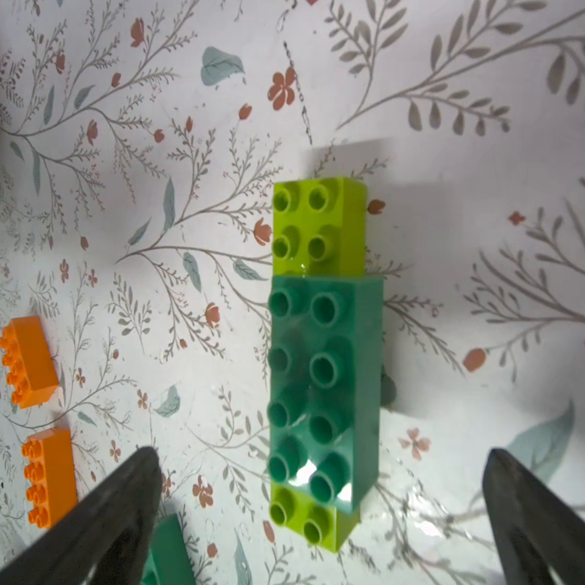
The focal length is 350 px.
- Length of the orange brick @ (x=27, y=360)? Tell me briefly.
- About 2.7 inches.
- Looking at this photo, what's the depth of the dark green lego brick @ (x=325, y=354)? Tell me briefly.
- About 3.9 inches.
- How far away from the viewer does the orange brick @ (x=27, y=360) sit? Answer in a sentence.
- It's 11.3 inches away.
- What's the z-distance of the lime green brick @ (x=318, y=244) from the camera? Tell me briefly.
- Roughly 5.0 inches from the viewpoint.
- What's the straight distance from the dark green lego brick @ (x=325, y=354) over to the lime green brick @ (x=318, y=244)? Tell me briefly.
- ~1.6 inches
